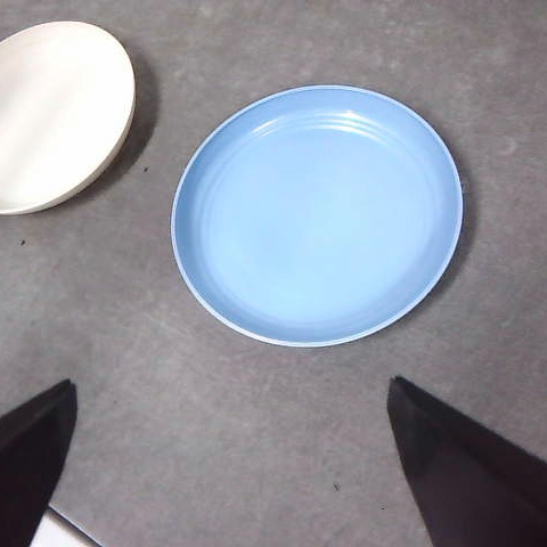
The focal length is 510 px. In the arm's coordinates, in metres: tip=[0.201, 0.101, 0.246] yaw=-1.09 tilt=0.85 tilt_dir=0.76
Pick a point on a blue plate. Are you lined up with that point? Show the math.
Blue plate: pixel (316, 221)
Going straight down, the gripper lands at: (338, 466)
Error right in the picture: about -0.001 m
Error up in the picture: about 0.166 m
Picture right, in the arm's axes = (cos(yaw), sin(yaw)) = (cos(-1.09), sin(-1.09)) = (0.462, -0.887)
Picture up, in the arm's axes = (-sin(yaw), cos(yaw)) = (0.887, 0.462)
Move = error right * picture right + error up * picture up = -0.001 * (0.462, -0.887) + 0.166 * (0.887, 0.462) = (0.147, 0.078) m
Goal = tip + move = (0.201, 0.101) + (0.147, 0.078) = (0.348, 0.179) m
Distance to move = sqrt(0.147^2 + 0.078^2) = 0.166 m
Lined up (within 0.02 m)? 0.166 >= 0.02, so no
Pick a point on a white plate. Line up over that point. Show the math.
White plate: pixel (34, 120)
Going straight down, the gripper lands at: (338, 466)
Error right in the picture: about -0.252 m
Error up in the picture: about 0.304 m
Picture right, in the arm's axes = (cos(yaw), sin(yaw)) = (cos(-1.09), sin(-1.09)) = (0.462, -0.887)
Picture up, in the arm's axes = (-sin(yaw), cos(yaw)) = (0.887, 0.462)
Move = error right * picture right + error up * picture up = -0.252 * (0.462, -0.887) + 0.304 * (0.887, 0.462) = (0.153, 0.364) m
Goal = tip + move = (0.201, 0.101) + (0.153, 0.364) = (0.354, 0.465) m
Distance to move = sqrt(0.153^2 + 0.364^2) = 0.395 m
Lined up already (within 0.02 m)? 0.395 >= 0.02, so no
